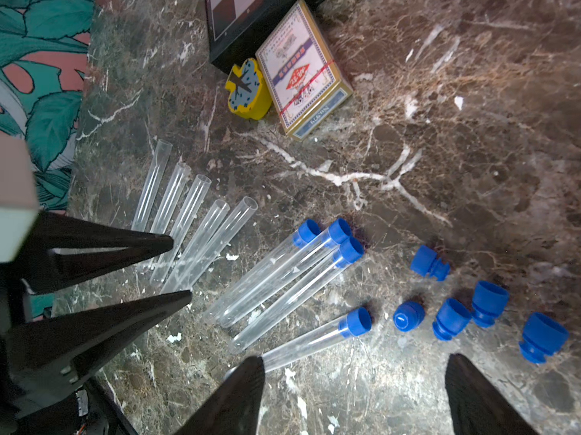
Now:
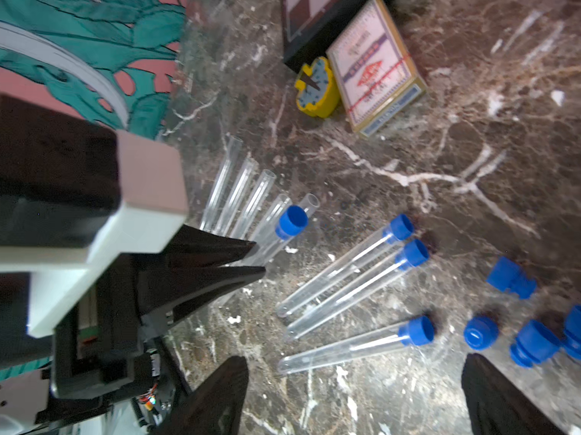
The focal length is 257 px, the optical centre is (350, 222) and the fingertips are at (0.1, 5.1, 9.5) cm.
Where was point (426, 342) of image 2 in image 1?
[364, 331]
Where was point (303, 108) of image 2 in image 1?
[235, 110]
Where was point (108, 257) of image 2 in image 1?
out of view
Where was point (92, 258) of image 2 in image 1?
out of view
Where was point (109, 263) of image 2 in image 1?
out of view
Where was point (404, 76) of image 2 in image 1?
[330, 80]
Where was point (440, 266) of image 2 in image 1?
[373, 259]
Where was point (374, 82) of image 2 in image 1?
[303, 85]
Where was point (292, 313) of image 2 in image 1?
[237, 322]
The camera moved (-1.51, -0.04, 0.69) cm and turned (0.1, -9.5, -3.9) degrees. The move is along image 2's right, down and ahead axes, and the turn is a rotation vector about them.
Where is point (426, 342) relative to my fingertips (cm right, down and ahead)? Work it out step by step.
In image 1: (364, 331)
Lens distortion: small
With the camera's turn undone = (364, 331) rotated by (-0.1, 9.5, 3.9) degrees = (400, 336)
Parallax in x = 400 - 426 = -26 px
Pixels from centre = 400 - 350 = 50 px
Depth = (focal length * move right - pixels from centre * move ahead) / parallax = (257 * (-1.51) - 50 * 0.69) / (-26) = (-388.07 - 34.5) / (-26) = -422.57 / (-26) = 16.3 cm
Right of the camera ≈ 4.8 cm
Down from the camera ≈ 7.1 cm
From the fingertips = (right, down, depth) - fingertips = (4.8, 7.1, 16.3) - (0.1, 5.1, 9.5) = (4.7, 2.0, 6.8) cm
Would closing now pinch that exact spot? no
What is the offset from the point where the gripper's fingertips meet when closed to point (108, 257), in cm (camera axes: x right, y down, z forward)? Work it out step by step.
In image 1: out of view, so can't triangulate
Estimated depth ≈ 9.0 cm
Right of the camera = (x - centre x) * depth / focal length = (108 - 350) * 9.0 / 257 = -8.5 cm
Down from the camera = (y - centre y) * depth / focal length = (257 - 222) * 9.0 / 257 = 1.2 cm
From the fingertips = (right, down, depth) - fingertips = (-8.5, 1.2, 9.0) - (0.1, 5.1, 9.5) = (-8.6, -3.9, -0.5) cm
Would closing now pinch that exact spot? no
